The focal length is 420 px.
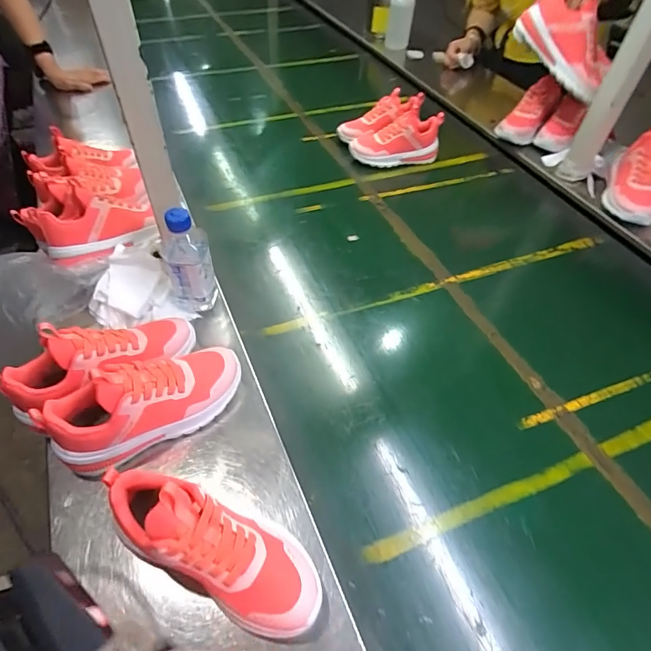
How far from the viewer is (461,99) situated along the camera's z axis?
4.660ft

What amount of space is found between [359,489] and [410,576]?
0.106 metres

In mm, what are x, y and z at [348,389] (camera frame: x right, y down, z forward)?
(32, 93, 614)

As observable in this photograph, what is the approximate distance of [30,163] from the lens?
2.497 ft

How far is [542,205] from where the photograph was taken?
111.9 cm

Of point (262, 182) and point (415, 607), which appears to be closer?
point (415, 607)

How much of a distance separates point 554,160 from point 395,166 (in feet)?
1.164

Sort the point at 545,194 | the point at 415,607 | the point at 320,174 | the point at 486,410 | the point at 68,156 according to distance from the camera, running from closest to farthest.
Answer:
the point at 415,607, the point at 486,410, the point at 68,156, the point at 320,174, the point at 545,194

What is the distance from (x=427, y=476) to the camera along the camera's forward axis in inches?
20.85

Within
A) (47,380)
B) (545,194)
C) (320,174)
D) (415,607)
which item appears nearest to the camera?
(415,607)

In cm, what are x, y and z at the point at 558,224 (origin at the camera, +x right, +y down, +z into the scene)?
(60.2, -26.0, 112.1)

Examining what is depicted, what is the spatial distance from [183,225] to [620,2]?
1.054 m

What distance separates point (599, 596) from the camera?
0.453 meters

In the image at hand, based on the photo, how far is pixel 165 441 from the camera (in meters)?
0.509

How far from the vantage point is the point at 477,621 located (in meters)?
0.434

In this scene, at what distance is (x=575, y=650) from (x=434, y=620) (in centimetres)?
14.1

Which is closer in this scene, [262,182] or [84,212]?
[84,212]

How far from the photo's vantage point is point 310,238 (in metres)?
0.818

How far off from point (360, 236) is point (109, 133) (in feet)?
2.753

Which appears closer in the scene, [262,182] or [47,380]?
[47,380]

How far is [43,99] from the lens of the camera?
3.722 feet

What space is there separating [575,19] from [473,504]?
0.916 metres

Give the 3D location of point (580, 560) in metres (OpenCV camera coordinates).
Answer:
(0.287, 0.265, 0.475)
